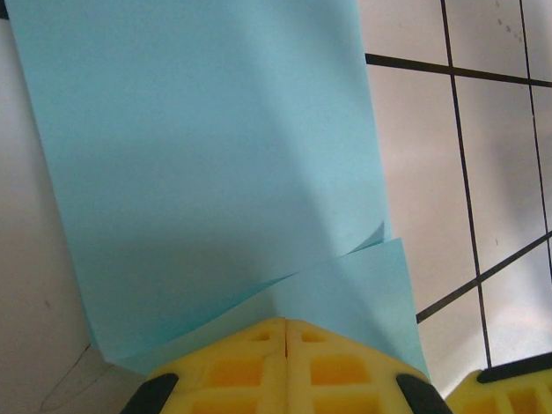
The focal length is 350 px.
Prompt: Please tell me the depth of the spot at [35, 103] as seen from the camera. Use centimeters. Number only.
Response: 6.6

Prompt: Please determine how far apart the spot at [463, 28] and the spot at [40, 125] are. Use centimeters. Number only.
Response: 18.7

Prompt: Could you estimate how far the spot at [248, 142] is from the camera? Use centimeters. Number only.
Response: 9.4

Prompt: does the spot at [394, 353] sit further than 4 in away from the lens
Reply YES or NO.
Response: YES

